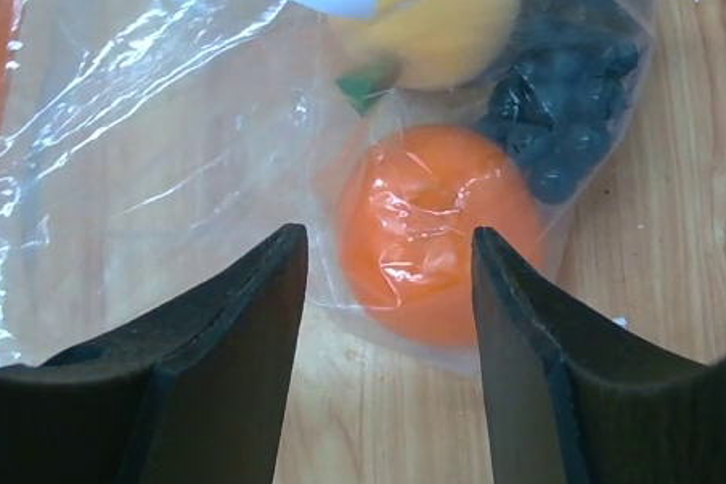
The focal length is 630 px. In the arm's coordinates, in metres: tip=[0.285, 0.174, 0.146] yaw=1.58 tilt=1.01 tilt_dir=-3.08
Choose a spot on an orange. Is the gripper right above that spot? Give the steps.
Orange: pixel (428, 185)
Spot straight below the gripper: (414, 245)
Error right in the picture ~ 0.004 m
Error up in the picture ~ 0.021 m
Picture right, in the arm's axes = (cos(yaw), sin(yaw)) = (cos(1.58), sin(1.58)) = (-0.009, 1.000)
Picture up, in the arm's axes = (-sin(yaw), cos(yaw)) = (-1.000, -0.009)
Move = error right * picture right + error up * picture up = 0.004 * (-0.009, 1.000) + 0.021 * (-1.000, -0.009) = (-0.021, 0.004) m
Target = tip + move = (0.285, 0.174) + (-0.021, 0.004) = (0.264, 0.178) m
Length of the move = sqrt((-0.021)**2 + 0.004**2) = 0.021 m
Lined up (within 0.02 m)? 0.021 >= 0.02, so no
